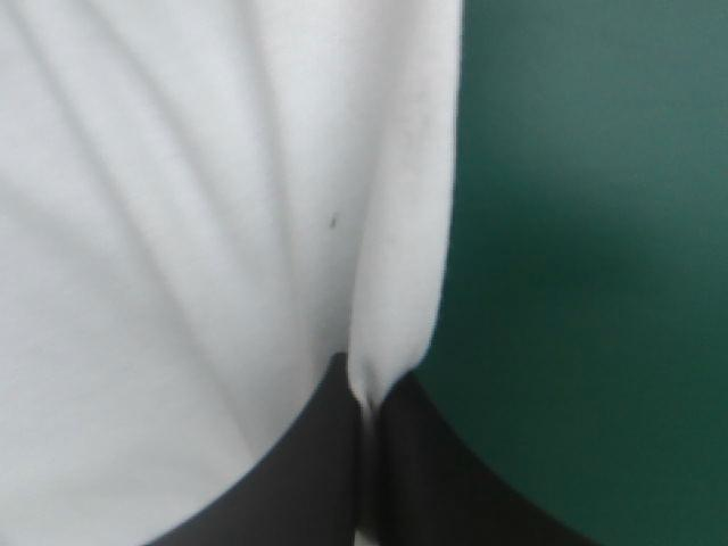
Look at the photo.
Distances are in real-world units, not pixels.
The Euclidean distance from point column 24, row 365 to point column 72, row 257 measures 3.6 centimetres.
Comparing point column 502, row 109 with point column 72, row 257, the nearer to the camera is point column 502, row 109.
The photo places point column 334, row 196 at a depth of 12.3 centimetres.
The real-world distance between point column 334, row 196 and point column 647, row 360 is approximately 8.1 centimetres.
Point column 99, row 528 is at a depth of 16.9 centimetres.
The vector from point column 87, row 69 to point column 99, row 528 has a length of 13.2 centimetres.
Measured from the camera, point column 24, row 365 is 14.8 centimetres away.
